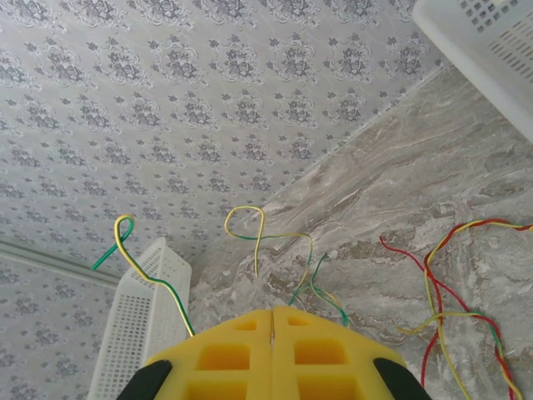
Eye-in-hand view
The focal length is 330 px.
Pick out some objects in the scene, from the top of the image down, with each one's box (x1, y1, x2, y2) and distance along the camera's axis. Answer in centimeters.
1. white plastic basket: [414, 0, 533, 142]; 42.7 cm
2. white plastic basket: [87, 238, 192, 400]; 86.8 cm

